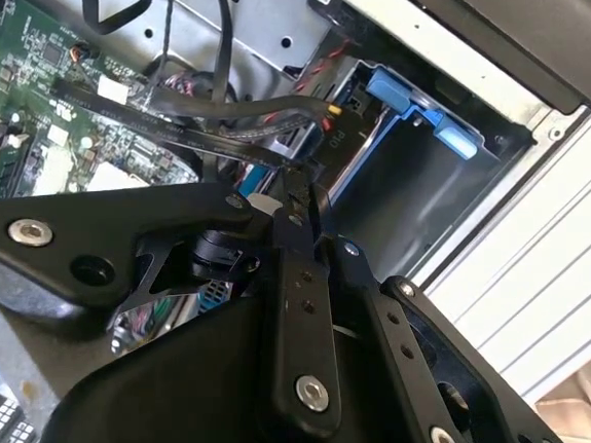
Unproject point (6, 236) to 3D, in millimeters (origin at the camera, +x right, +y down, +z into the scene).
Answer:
(-47, 3, 65)

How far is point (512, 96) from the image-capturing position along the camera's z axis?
5.32 inches

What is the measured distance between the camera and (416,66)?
0.148m

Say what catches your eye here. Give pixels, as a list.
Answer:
- black disk wire (196, 140)

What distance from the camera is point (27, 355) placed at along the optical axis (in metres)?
0.061

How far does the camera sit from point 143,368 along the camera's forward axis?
63 millimetres

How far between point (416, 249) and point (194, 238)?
0.117 meters

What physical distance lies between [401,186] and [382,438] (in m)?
0.177

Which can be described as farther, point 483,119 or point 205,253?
point 483,119

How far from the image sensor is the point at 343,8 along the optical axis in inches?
5.82

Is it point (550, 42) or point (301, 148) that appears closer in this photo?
point (550, 42)

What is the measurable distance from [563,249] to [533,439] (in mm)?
321

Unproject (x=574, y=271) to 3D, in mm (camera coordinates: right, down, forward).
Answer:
(241, 44, 355)

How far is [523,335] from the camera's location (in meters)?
0.385

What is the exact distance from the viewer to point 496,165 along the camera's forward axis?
0.520 feet

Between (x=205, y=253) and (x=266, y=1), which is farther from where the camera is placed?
(x=266, y=1)

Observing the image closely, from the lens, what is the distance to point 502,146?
156 millimetres

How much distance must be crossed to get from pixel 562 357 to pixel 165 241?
43.6 centimetres
